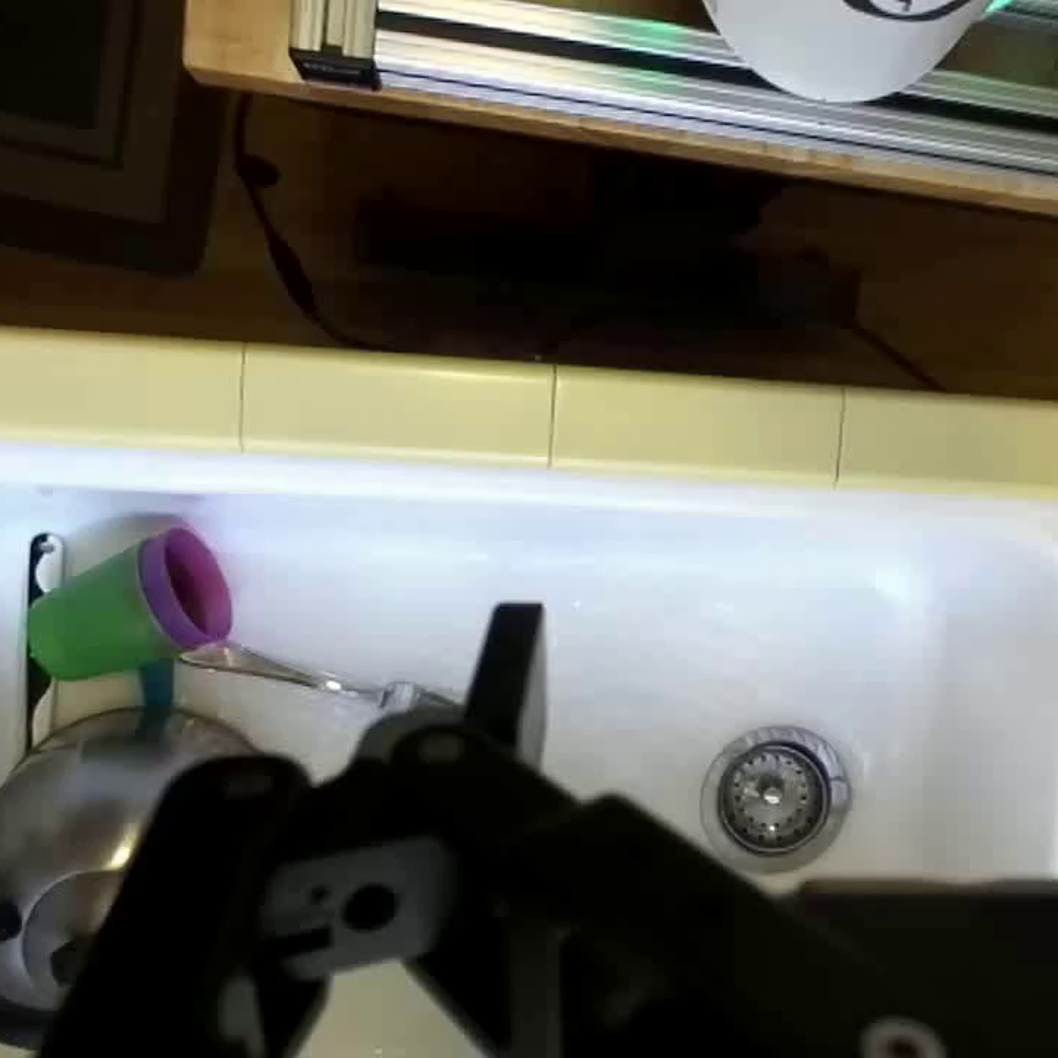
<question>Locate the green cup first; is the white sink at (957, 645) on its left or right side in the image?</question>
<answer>right</answer>
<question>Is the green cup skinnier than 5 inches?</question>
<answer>yes</answer>
